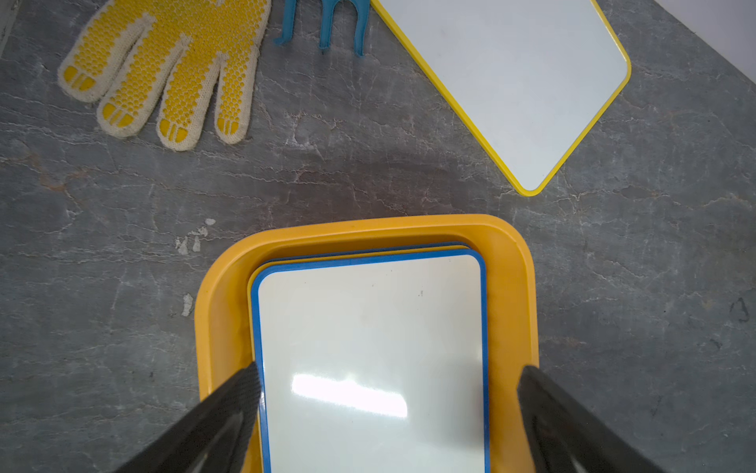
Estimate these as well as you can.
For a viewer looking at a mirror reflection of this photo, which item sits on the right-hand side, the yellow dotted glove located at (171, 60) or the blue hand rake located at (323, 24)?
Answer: The yellow dotted glove.
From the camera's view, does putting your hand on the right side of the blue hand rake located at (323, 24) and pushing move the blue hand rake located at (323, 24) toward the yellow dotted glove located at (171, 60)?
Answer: Yes.
